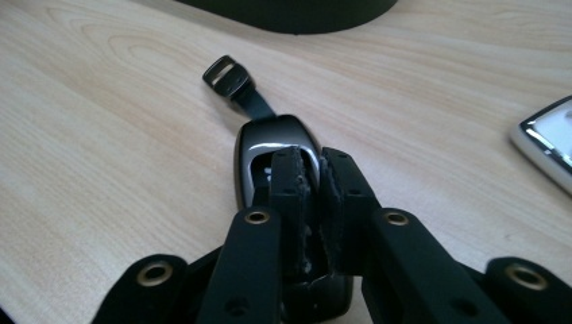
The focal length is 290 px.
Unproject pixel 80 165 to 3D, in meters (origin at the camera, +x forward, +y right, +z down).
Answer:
(0.149, -0.105, 0.002)

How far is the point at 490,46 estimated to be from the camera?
179mm

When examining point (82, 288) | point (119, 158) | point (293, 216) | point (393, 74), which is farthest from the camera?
point (393, 74)

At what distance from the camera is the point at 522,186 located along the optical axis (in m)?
0.130

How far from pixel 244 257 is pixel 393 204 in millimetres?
90

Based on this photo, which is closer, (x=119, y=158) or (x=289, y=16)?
(x=119, y=158)

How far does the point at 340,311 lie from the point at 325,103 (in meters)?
0.110

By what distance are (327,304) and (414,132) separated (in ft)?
0.336

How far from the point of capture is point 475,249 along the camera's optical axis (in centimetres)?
11.8

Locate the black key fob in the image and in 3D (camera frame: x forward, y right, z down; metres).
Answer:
(270,135), at (0.113, -0.006, -0.010)

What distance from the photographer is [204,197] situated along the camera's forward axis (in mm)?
136

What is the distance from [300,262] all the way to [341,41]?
15.5 centimetres

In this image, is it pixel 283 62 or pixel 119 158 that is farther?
pixel 283 62

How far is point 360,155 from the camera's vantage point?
14.3cm

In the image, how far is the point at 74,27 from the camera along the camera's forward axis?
213 millimetres

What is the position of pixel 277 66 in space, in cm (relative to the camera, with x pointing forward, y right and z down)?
(18.0, -0.5, -5.8)

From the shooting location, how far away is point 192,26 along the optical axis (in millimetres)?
206

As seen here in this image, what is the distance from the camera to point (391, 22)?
0.644 ft
